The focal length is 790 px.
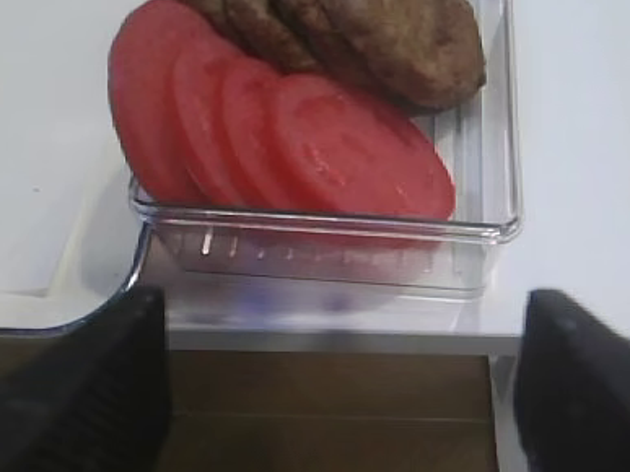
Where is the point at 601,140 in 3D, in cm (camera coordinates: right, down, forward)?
(12.4, -4.1, 33.7)

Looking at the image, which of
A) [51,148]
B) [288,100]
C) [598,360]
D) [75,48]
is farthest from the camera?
[75,48]

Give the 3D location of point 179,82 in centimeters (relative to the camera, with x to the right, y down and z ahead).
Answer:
(-4.7, -5.3, 27.3)

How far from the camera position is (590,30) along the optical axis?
14.68 inches

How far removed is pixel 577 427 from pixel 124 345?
0.056m

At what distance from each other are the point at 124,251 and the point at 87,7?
149mm

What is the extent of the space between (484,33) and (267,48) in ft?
0.374

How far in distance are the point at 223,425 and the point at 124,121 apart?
3.040 feet

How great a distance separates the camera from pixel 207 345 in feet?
1.002

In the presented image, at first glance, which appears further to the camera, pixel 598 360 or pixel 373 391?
pixel 373 391

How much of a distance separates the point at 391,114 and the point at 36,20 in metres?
0.189

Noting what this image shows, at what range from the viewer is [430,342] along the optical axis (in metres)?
0.298

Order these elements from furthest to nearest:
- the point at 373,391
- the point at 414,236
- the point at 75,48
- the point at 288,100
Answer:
the point at 373,391 > the point at 75,48 > the point at 288,100 > the point at 414,236

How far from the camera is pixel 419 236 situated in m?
0.262

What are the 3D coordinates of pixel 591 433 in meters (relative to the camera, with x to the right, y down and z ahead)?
(0.032, 0.023, 0.092)

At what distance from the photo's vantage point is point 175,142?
10.50 inches

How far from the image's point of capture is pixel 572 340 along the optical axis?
3.86 inches

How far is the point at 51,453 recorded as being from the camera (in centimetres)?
8.1

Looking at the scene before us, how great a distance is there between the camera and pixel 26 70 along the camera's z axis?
1.222 feet

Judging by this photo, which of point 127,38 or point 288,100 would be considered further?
point 288,100

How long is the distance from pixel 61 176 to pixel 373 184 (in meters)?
0.136

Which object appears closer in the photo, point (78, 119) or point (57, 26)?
point (78, 119)

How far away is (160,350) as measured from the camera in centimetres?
11.7
